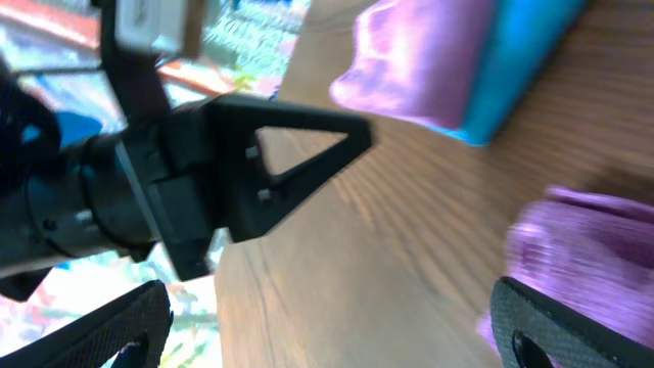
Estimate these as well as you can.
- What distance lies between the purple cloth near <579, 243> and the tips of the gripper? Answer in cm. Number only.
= 11.7
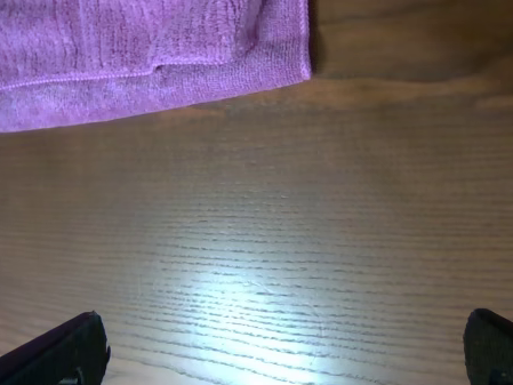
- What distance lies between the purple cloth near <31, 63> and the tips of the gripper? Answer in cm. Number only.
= 24.0
